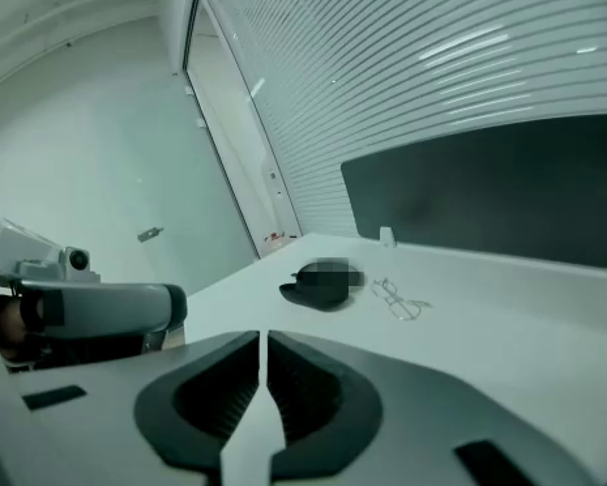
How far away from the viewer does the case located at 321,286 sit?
The depth of the case located at 321,286 is 432 mm.
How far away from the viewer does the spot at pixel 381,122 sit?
The depth of the spot at pixel 381,122 is 436 mm.
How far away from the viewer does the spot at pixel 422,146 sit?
The depth of the spot at pixel 422,146 is 352 mm.
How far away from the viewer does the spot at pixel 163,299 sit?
The depth of the spot at pixel 163,299 is 79 mm.
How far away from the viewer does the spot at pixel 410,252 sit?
The depth of the spot at pixel 410,252 is 468 mm.
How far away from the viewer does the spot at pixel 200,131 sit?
The depth of the spot at pixel 200,131 is 1339 mm.
